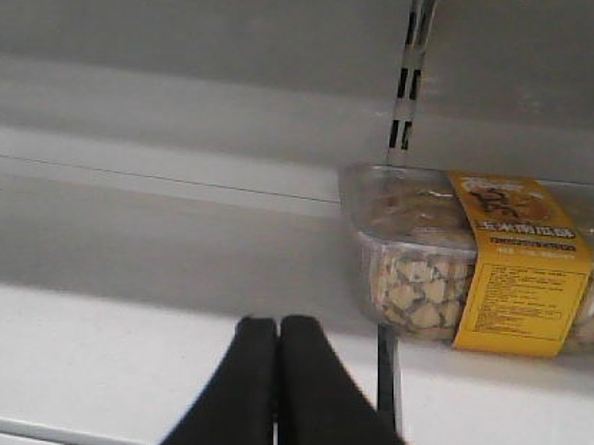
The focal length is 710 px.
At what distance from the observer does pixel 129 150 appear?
2.307ft

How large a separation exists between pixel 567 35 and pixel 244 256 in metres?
0.335

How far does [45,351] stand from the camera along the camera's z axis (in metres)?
0.469

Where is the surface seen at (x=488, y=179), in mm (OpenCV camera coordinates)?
(154, -35, 573)

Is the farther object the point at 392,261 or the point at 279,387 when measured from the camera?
the point at 392,261

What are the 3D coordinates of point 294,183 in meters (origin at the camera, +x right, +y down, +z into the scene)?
(-0.003, -0.038, 0.695)

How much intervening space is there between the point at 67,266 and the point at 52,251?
0.107 feet

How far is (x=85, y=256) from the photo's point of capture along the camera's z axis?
0.589 m

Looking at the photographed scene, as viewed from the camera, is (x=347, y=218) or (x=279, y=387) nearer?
(x=279, y=387)

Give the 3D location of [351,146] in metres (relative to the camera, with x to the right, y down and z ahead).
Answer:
(0.052, -0.073, 0.673)

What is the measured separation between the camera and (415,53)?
24.71 inches

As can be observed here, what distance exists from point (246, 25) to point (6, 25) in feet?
0.778

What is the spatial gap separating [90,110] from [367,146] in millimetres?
275

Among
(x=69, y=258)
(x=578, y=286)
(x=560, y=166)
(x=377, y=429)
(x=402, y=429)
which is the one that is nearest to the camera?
(x=377, y=429)

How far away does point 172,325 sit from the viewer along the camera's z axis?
0.511 m

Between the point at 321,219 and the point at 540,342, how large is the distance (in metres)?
0.261

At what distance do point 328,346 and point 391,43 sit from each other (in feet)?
1.827

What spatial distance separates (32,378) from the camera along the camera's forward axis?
17.46 inches

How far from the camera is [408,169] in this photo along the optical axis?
59.1cm

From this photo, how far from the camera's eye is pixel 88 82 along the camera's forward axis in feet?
2.237

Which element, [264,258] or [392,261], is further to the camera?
[264,258]

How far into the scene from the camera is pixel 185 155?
0.698 metres

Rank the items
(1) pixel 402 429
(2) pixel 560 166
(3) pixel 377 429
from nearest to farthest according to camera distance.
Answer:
(3) pixel 377 429
(1) pixel 402 429
(2) pixel 560 166
